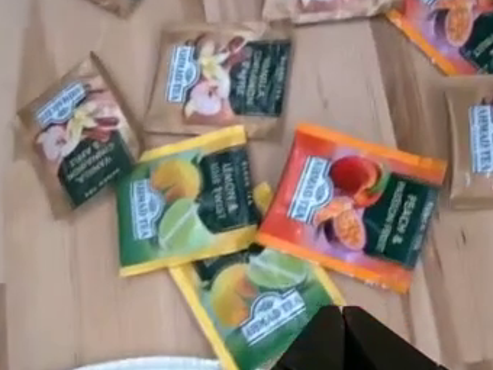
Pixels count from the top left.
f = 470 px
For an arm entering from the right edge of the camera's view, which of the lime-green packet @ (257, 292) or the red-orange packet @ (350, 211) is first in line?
the red-orange packet
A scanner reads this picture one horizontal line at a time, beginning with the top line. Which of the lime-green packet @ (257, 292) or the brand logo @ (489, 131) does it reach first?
the brand logo
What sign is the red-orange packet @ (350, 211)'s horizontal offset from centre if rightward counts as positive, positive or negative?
positive
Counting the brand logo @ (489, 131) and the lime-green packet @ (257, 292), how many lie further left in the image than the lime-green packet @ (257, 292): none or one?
none
